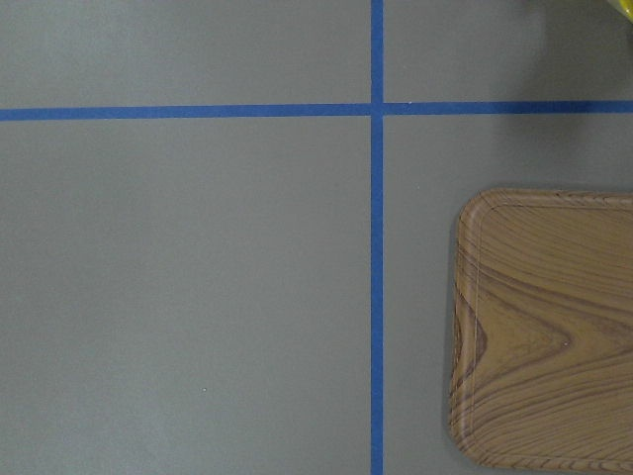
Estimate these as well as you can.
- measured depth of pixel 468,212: 0.36 metres
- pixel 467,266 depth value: 0.36 metres
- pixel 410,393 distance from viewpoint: 0.37 metres
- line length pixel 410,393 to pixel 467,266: 0.11 metres
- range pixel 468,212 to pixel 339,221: 0.10 metres
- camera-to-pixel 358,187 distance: 0.38 metres
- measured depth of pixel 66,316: 0.39 metres
